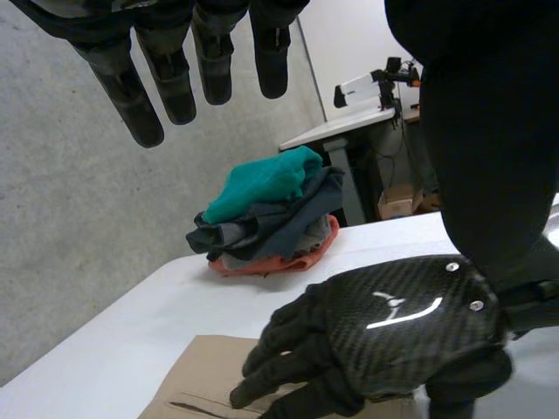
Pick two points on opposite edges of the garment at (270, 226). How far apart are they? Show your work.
Physical span ≈ 27.5 cm
Opposite edges: (200, 253), (342, 199)
Span in the image = √((342 - 200)² + (253 - 199)²) = 152 px
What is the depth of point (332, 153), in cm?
173.1
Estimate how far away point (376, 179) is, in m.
2.08
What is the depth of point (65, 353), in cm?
59.5
